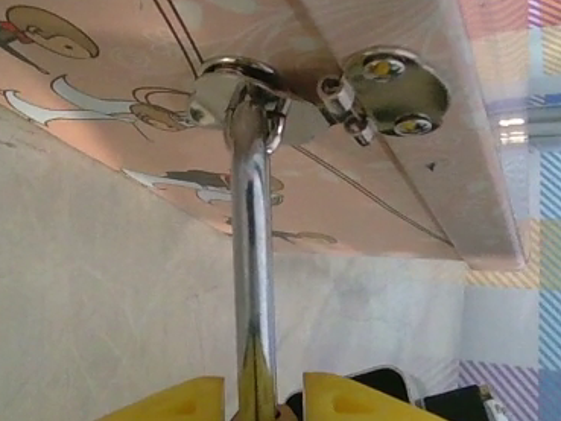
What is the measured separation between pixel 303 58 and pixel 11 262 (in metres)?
0.075

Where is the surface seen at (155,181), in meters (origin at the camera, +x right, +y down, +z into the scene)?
(-0.029, -0.007, 0.140)

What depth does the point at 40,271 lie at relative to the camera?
12.0 cm

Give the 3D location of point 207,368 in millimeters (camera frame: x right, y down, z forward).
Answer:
(-22, 47, 179)

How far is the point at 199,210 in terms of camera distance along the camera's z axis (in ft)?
0.532

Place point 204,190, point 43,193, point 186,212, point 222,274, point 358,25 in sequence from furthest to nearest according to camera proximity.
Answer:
point 222,274 → point 186,212 → point 204,190 → point 43,193 → point 358,25

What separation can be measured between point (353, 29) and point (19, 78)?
0.185 ft

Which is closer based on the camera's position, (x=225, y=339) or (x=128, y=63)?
(x=128, y=63)

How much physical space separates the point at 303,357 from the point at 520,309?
0.532 meters

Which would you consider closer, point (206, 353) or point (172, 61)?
point (172, 61)

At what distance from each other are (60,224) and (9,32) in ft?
0.181

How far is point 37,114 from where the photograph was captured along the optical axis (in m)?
0.109

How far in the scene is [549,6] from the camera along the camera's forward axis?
558 millimetres

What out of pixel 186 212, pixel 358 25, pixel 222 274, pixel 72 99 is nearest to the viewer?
pixel 358 25

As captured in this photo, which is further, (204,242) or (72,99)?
(204,242)

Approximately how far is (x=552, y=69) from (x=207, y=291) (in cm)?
58.8

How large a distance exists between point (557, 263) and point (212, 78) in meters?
0.720

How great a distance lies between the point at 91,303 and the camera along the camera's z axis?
0.134 metres

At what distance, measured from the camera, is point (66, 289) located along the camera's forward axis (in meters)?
0.127

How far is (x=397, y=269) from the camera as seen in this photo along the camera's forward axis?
15.29 inches

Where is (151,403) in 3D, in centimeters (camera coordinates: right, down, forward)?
(-1.7, 2.6, 8.1)

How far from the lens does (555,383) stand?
658mm

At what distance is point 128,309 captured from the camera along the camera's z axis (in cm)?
14.6
